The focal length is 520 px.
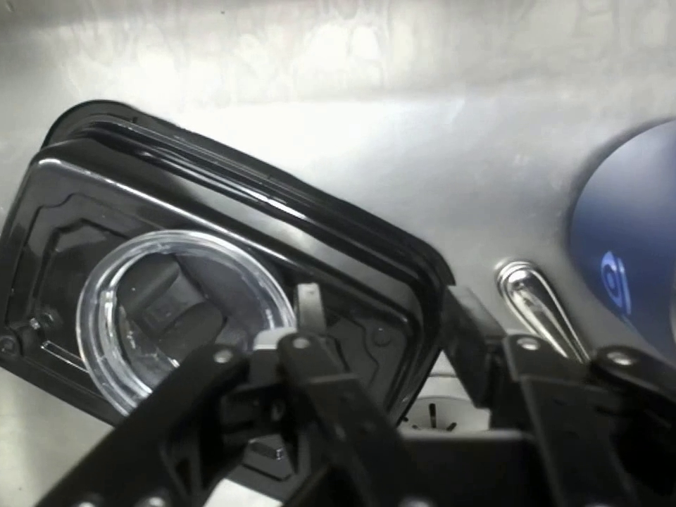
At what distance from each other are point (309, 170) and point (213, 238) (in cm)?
6.5

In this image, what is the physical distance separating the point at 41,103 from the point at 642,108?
0.272 metres

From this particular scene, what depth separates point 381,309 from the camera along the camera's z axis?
206mm

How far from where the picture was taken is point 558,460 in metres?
0.081

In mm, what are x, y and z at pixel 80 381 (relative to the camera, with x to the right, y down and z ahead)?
(-116, 57, 223)

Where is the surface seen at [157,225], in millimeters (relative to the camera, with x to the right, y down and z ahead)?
(-72, -11, 201)

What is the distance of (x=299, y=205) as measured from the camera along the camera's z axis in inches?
9.25

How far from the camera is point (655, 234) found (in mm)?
163

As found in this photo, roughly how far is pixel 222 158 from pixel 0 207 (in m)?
0.123

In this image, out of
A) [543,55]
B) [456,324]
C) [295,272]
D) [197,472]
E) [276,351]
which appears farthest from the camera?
[543,55]

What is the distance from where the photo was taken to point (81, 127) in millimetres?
233

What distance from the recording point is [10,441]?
28.7 cm

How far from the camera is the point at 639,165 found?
0.648 ft

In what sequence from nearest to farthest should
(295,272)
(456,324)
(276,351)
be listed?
(276,351)
(456,324)
(295,272)

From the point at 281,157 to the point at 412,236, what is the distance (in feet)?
0.236

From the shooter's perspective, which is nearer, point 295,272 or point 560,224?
point 295,272

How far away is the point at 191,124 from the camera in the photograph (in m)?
0.241

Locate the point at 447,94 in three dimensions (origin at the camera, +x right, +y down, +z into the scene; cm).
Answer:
(4.7, -6.9, 23.0)

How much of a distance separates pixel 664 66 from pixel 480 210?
8.9 cm

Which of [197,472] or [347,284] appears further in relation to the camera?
[347,284]

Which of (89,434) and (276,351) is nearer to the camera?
(276,351)

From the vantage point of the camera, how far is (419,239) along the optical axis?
24.5 cm
